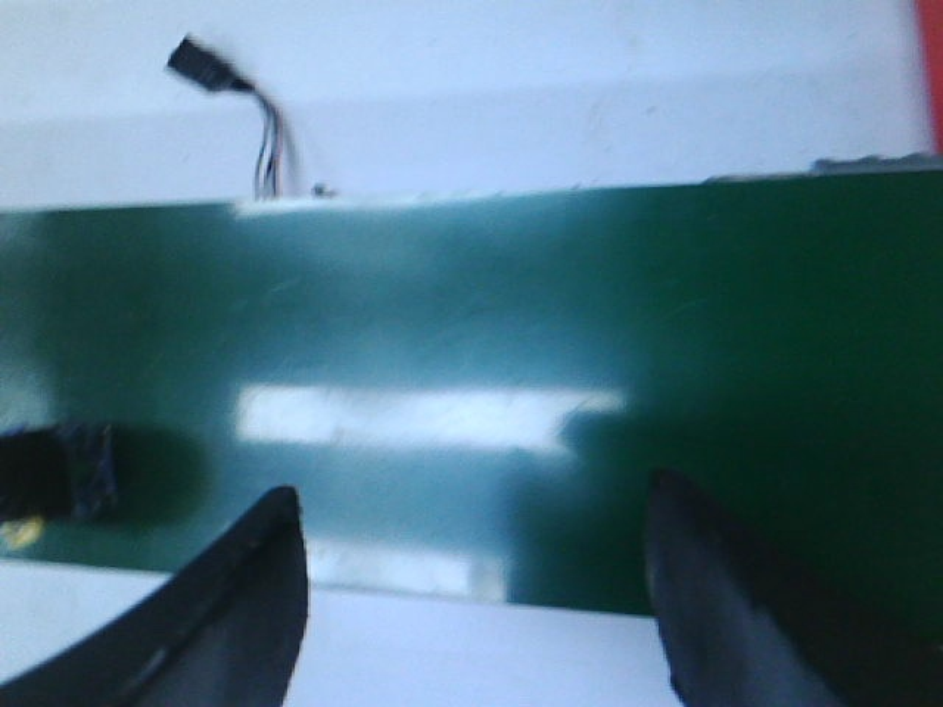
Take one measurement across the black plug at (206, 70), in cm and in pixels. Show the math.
Physical span ~ 3.5 cm
Opposite edges: (176, 50), (235, 90)
Span in pixels = sqrt((235 - 176)**2 + (90 - 50)**2) = 71 px
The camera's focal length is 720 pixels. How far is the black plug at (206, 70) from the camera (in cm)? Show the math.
Distance = focal length * physical span / span in pixels = 720 * 3.5 / 71 = 35.5 cm
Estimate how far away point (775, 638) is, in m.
0.07
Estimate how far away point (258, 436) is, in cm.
26.5
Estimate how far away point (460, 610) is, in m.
0.31
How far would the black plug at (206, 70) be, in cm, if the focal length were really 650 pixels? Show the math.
Distance = focal length * physical span / span in pixels = 650 * 3.5 / 71 = 32.0 cm
